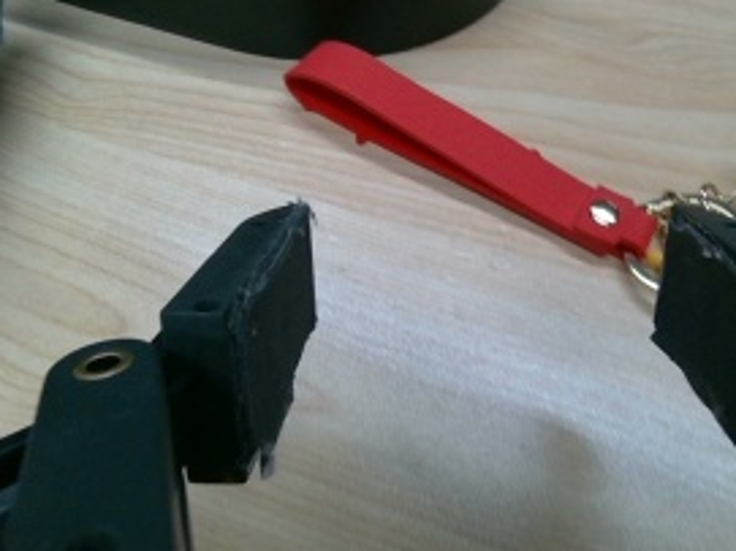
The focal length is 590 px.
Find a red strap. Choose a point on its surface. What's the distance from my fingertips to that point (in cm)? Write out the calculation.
Where the fingertips would meet: pixel (485, 259), depth ≈ 11.2 cm
Red strap: pixel (346, 85), depth ≈ 16.0 cm
Ahead = object depth - fingertip depth = 16.0 - 11.2 = 4.8 cm
Right of the fingertips ≈ -3.4 cm
Down from the fingertips ≈ -4.4 cm
Straight-line distance = sqrt(ahead^2 + right^2 + down^2) = sqrt(4.8^2 + (-3.4)^2 + (-4.4)^2) = 7.3 cm
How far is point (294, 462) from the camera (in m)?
0.12
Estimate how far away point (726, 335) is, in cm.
8.0
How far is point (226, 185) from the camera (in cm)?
15.5
